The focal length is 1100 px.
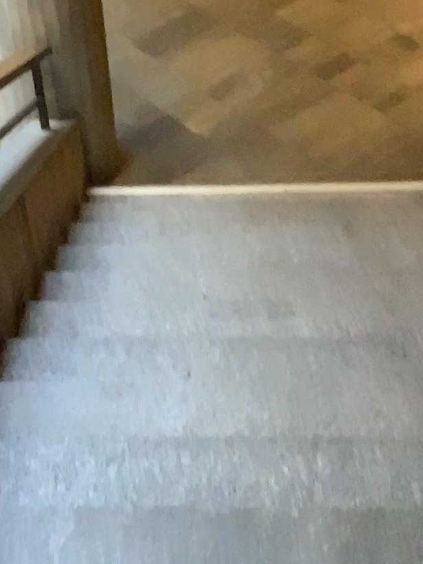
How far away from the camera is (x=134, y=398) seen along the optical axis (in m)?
3.25

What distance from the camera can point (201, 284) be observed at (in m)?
4.21

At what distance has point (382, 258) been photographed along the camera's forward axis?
175 inches

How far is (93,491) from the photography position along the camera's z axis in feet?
9.04

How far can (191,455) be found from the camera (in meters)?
2.92

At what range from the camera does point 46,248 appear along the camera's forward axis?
455 cm
